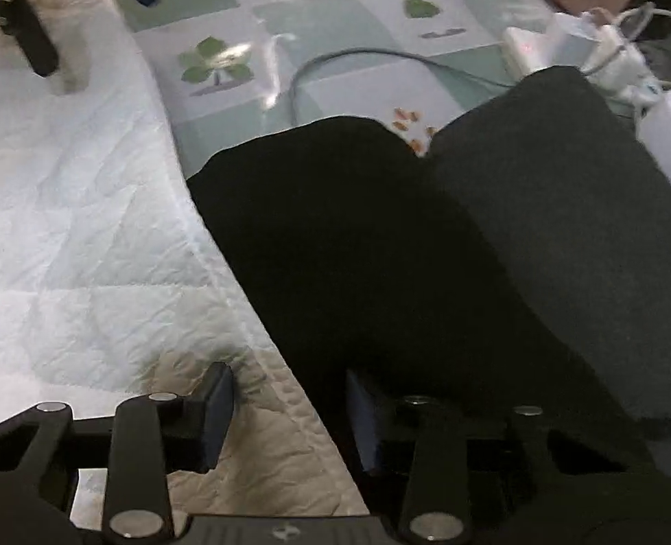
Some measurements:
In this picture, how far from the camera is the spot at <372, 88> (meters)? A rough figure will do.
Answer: 0.34 m
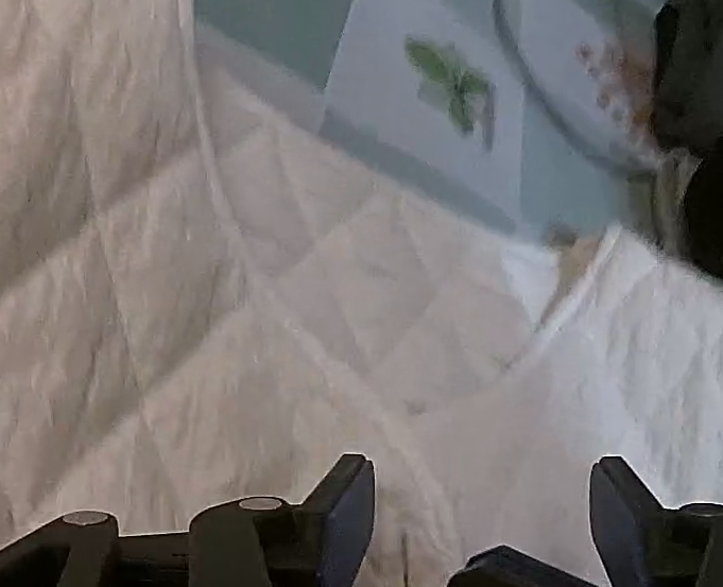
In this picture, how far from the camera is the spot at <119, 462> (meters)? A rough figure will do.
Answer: 0.17 m
